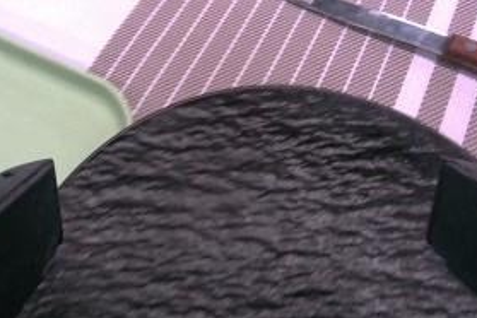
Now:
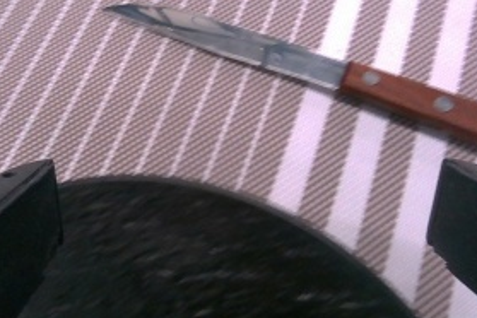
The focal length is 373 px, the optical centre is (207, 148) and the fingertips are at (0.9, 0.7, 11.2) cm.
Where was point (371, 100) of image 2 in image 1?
[469, 64]
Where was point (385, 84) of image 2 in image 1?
out of view
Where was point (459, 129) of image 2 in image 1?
out of view
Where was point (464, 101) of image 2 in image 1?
out of view
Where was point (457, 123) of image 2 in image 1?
out of view
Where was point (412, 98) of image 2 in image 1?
out of view
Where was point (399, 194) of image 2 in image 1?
out of view
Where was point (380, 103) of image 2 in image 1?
[476, 66]
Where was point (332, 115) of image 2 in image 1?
[436, 74]
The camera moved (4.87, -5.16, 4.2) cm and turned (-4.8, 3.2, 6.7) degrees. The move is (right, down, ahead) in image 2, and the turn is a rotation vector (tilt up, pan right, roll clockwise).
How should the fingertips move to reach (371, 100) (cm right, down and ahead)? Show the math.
Same point in image 1: (469, 64)
Lens distortion: small
Corrected for the turn = (469, 64) rotated by (4.8, -3.2, -6.7) degrees = (432, 5)
Disparity in y = 5 - 100 = -95 px
Pixels from centre = 5 - 148 = -143 px
Depth = (focal length × move down - pixels from centre × move ahead) / disparity = (373 × (-5.16) - (-143) × 4.2) / (-95) = (-1924.68 - (-600.6)) / (-95) = -1324.08 / (-95) = 13.9 cm
Right of the camera = (x - centre x) × depth / focal length = (371 - 207) × 13.9 / 373 = 6.1 cm
Down from the camera = (y - centre y) × depth / focal length = (100 - 148) × 13.9 / 373 = -1.8 cm
Offset = (right, down, depth) - fingertips = (6.1, -1.8, 13.9) - (0.9, 0.7, 11.2) = (5.2, -2.5, 2.7) cm
Between the fingers? no
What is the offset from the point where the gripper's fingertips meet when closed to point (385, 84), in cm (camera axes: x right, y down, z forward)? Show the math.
Same point in image 1: out of view, so can't triangulate
Depth by eye ≈ 13.6 cm
Right of the camera = (x - centre x) × depth / focal length = (385 - 207) × 13.6 / 373 = 6.5 cm
Down from the camera = (y - centre y) × depth / focal length = (84 - 148) × 13.6 / 373 = -2.3 cm
Offset = (right, down, depth) - fingertips = (6.5, -2.3, 13.6) - (0.9, 0.7, 11.2) = (5.6, -3.0, 2.4) cm
Between the fingers? no
